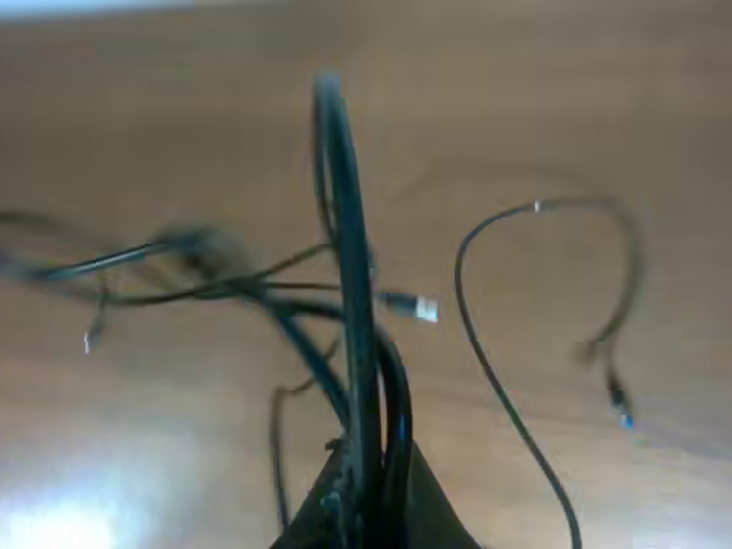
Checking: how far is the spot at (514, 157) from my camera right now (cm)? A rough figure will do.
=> 44 cm
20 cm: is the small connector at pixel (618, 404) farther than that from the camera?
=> Yes
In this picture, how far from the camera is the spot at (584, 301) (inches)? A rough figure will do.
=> 16 in
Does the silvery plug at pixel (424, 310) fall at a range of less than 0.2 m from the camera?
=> No
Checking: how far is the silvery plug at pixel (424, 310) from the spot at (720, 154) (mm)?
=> 276 mm
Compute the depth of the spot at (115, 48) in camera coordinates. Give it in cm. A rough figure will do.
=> 60 cm
